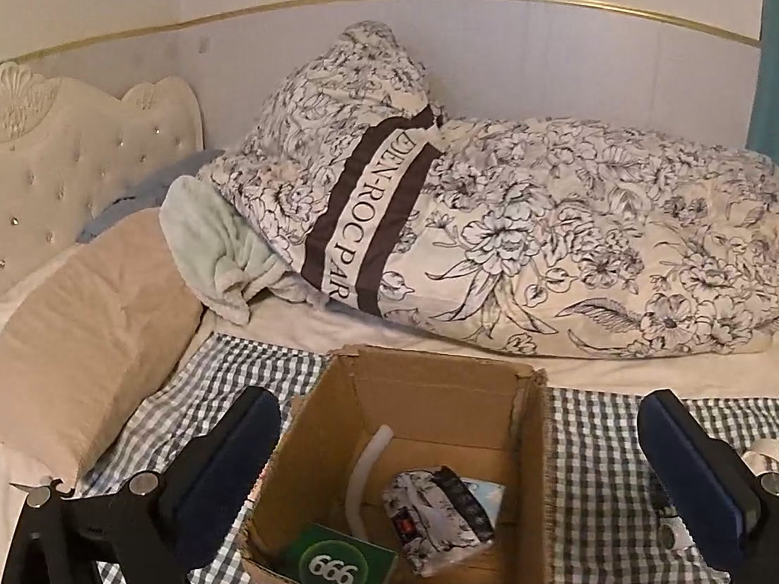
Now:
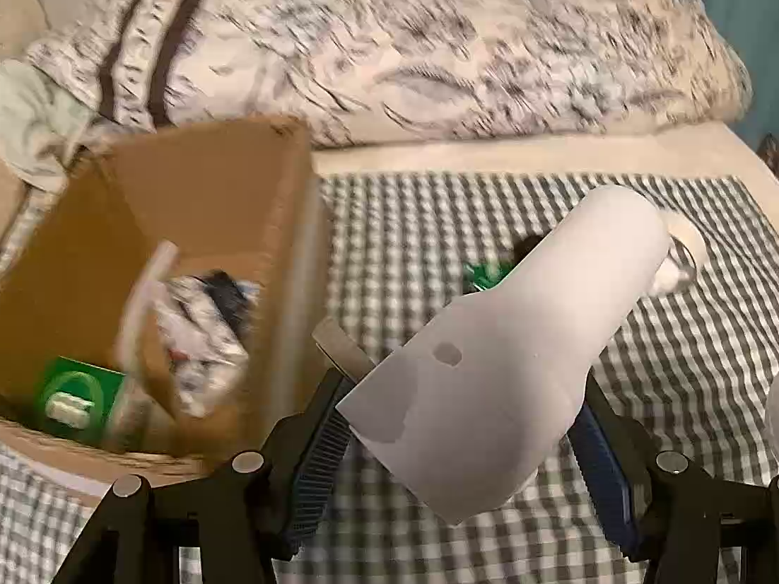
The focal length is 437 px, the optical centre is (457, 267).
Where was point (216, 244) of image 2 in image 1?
[430, 435]
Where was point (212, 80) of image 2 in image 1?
[424, 283]
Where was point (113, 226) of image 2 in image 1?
[346, 410]
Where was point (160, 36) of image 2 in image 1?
[373, 225]
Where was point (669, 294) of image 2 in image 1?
hidden
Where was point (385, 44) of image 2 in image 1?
[574, 275]
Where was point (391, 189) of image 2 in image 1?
[570, 405]
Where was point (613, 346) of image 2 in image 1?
hidden
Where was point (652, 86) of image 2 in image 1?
[774, 311]
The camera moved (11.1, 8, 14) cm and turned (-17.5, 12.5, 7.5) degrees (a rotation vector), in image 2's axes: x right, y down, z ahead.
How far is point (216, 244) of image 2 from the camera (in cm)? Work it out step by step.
Match in image 1: (430, 435)
Lens distortion: too large to triangulate
Depth by eye ≈ 38.4 cm
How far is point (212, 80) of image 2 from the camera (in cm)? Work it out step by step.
Match in image 1: (424, 283)
Lens distortion: too large to triangulate
Depth by eye ≈ 43.1 cm
